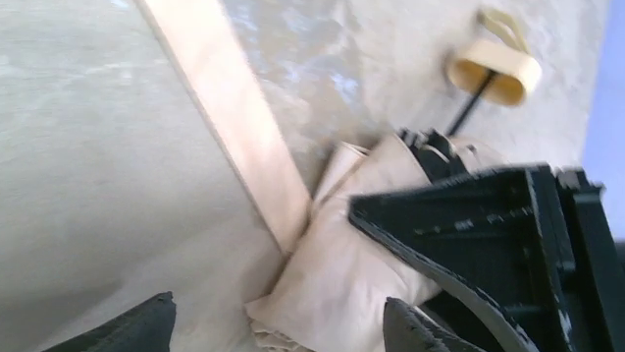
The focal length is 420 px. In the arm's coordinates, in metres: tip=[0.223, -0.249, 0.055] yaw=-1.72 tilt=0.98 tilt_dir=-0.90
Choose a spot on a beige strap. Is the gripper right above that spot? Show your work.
Beige strap: pixel (186, 19)
Spot straight below the gripper: (200, 275)
Offset right in the image ≈ -0.006 m
Offset up in the image ≈ 0.100 m
Image right, in the arm's axes = (cos(yaw), sin(yaw)) = (cos(-1.72), sin(-1.72)) = (-0.149, -0.989)
Image up, in the arm's axes = (-sin(yaw), cos(yaw)) = (0.989, -0.149)
Move = offset right × image right + offset up × image up = -0.006 × (-0.149, -0.989) + 0.100 × (0.989, -0.149) = (0.100, -0.009) m
Goal = tip + move = (0.223, -0.249) + (0.100, -0.009) = (0.323, -0.258) m
Distance to move = √(0.100² + (-0.009)²) = 0.100 m
Lined up (within 0.02 m)? 0.100 ≥ 0.02, so no
